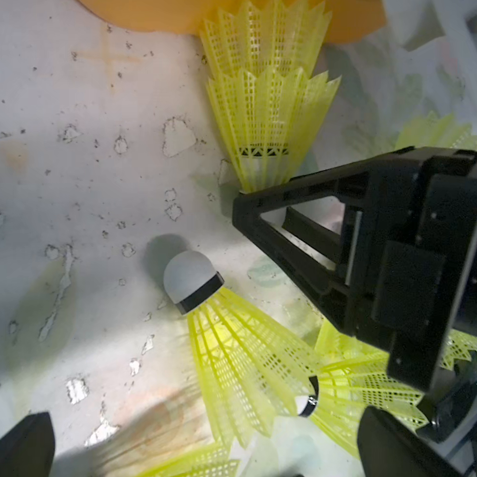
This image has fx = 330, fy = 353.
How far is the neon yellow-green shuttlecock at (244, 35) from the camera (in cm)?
15.7
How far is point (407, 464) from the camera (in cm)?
7.1
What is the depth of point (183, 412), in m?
0.17
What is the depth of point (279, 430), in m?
0.20
